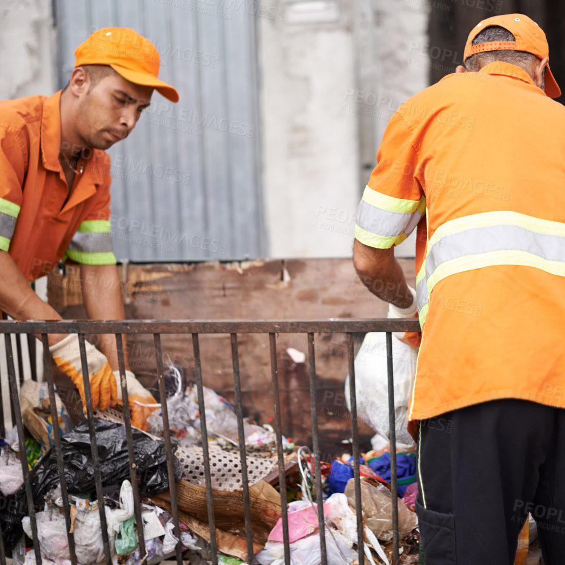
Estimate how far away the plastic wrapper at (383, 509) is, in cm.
269.3
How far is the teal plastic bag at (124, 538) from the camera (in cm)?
255.9
